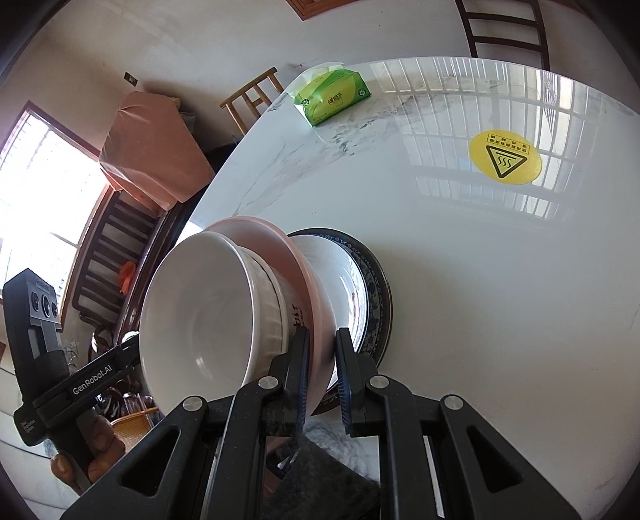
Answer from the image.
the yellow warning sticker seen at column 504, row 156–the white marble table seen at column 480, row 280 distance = 16.2 centimetres.
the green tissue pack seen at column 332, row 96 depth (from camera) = 35.2 centimetres.
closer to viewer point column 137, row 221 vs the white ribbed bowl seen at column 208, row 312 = The white ribbed bowl seen at column 208, row 312.
